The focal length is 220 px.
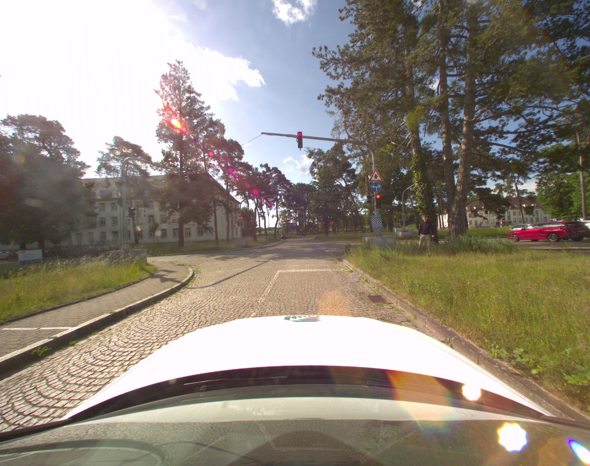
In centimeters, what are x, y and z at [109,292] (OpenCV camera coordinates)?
(-552, 175, 642)

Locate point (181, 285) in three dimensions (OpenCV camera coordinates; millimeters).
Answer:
(-4065, 1824, 7624)

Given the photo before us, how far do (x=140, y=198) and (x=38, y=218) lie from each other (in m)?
22.4

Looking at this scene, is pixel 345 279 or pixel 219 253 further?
pixel 219 253

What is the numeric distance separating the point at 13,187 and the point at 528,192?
111 meters

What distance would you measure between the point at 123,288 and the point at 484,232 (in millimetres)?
35461

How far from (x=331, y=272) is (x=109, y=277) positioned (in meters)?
7.61

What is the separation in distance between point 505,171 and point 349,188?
29092mm

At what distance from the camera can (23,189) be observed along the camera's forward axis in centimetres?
2354

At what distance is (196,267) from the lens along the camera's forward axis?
13.1 m

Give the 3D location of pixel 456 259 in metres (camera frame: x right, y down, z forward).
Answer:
(4.83, 0.85, 6.76)

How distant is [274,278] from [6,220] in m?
29.3

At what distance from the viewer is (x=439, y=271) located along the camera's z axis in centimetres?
598

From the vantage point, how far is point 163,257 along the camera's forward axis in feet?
64.6

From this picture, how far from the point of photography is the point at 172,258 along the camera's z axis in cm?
1894

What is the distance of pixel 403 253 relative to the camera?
32.7 feet

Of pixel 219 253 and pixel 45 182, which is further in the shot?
pixel 45 182

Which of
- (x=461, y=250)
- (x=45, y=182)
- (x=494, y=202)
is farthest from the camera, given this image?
(x=494, y=202)

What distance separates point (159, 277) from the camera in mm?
9063

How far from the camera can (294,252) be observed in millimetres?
17860

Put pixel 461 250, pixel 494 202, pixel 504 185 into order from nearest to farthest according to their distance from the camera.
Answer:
pixel 461 250 → pixel 494 202 → pixel 504 185

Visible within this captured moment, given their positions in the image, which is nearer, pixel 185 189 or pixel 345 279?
pixel 345 279

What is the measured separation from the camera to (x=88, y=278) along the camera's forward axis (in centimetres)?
663
